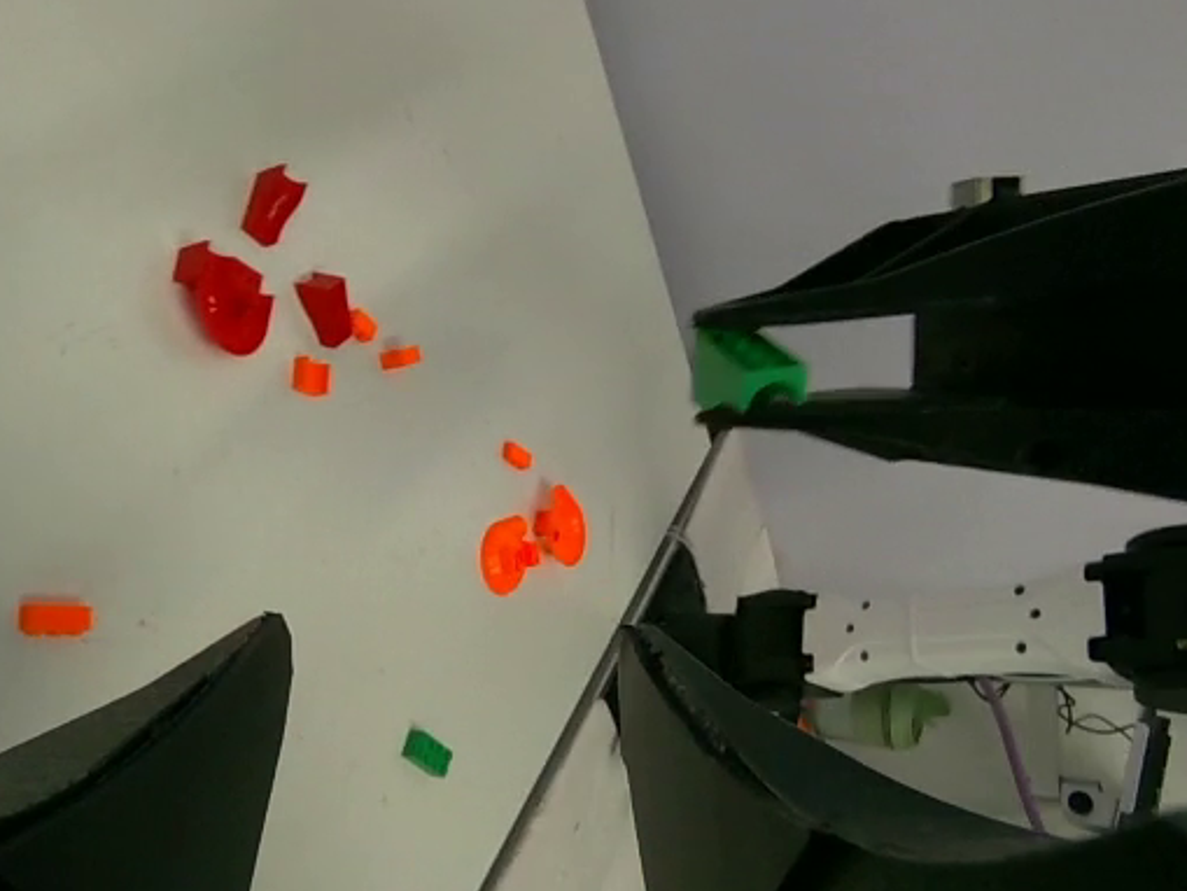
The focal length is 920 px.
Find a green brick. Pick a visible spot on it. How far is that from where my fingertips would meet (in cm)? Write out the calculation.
Where the fingertips would meet: pixel (450, 637), depth ≈ 14.9 cm
Green brick: pixel (740, 369), depth ≈ 21.7 cm
Ahead = object depth − fingertip depth = 21.7 − 14.9 = 6.8 cm
Right of the fingertips ≈ 6.6 cm
Down from the fingertips ≈ -5.5 cm
Straight-line distance = √(ahead² + right² + down²) = √(6.8² + 6.6² + (-5.5)²) = 11.0 cm
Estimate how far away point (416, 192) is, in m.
0.527
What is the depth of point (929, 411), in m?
0.214
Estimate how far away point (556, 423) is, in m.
0.652
